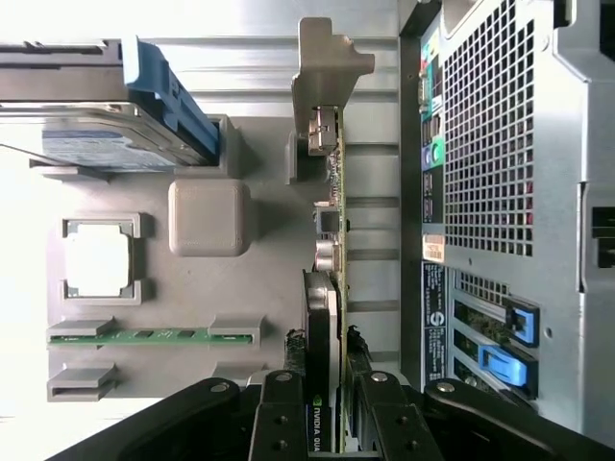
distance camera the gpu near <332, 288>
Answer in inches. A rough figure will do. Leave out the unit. 6
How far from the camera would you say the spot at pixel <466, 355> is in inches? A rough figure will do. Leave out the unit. 10
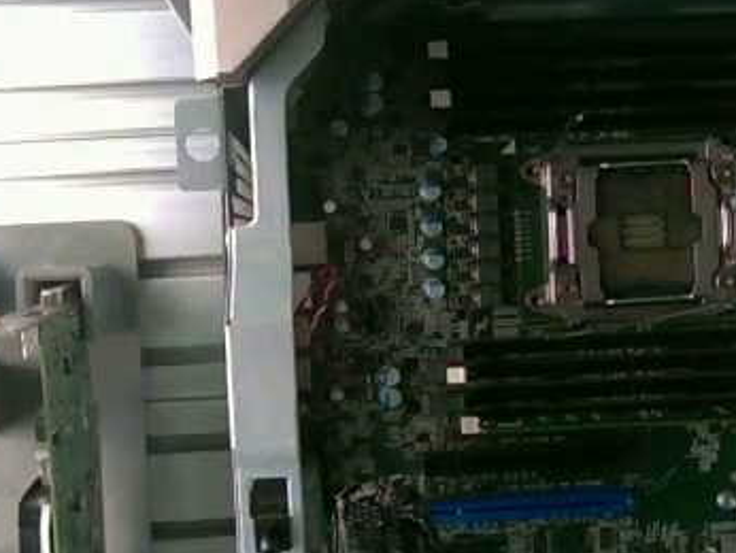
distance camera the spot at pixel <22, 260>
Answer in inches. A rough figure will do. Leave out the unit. 14
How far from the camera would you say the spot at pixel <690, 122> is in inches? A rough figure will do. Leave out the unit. 14
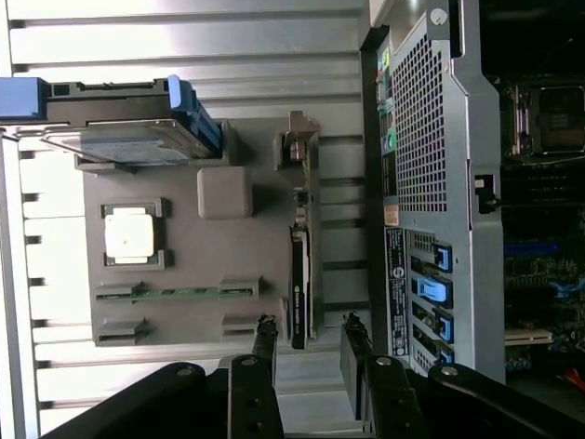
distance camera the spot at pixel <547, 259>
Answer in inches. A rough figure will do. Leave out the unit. 13
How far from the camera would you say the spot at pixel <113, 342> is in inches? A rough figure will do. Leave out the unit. 13
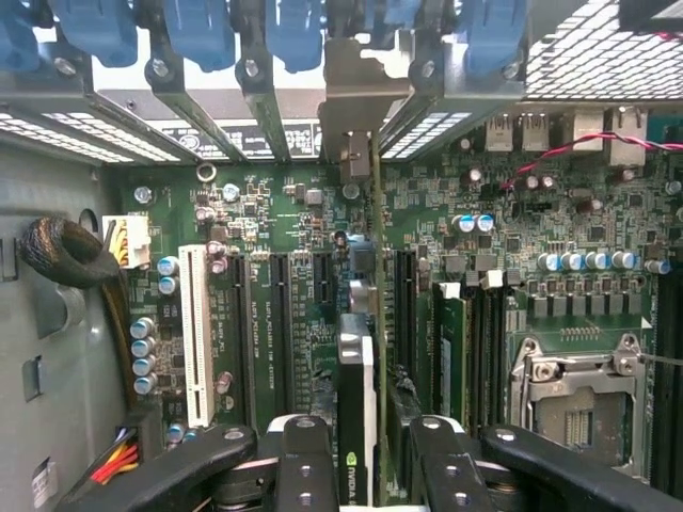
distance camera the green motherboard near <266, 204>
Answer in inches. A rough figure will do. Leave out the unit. 8
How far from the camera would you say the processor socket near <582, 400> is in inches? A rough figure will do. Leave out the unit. 9
